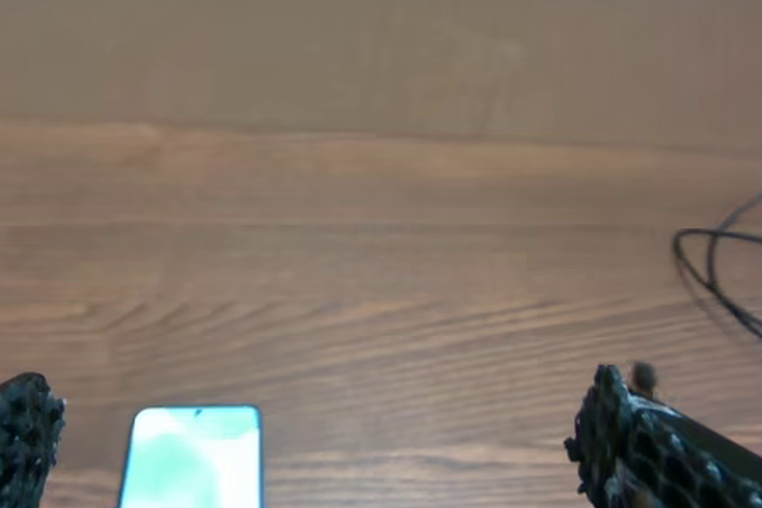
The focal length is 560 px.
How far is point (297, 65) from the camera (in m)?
0.578
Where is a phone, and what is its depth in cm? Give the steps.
Pixel: (193, 457)
Edges: (127, 460), (261, 460)
Span in pixels = 261 − 127 = 134 px
Physical span ≈ 7.5 cm
Distance = focal length × physical span ÷ span in pixels = 560 × 7.5 ÷ 134 = 31.3 cm
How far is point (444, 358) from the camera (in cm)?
39.9
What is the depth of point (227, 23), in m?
0.541
